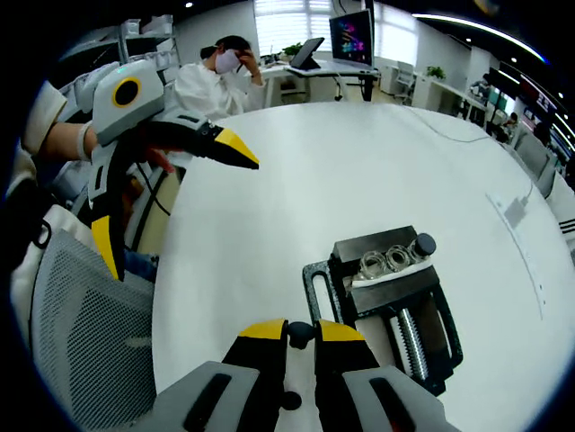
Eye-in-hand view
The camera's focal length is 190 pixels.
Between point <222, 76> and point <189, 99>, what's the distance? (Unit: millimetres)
270 mm
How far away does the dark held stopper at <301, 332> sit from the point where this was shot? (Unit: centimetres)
11 cm
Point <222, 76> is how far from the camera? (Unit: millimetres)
670 mm
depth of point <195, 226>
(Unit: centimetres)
23 cm
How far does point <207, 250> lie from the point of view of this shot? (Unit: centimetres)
21 cm
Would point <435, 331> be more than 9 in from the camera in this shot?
No
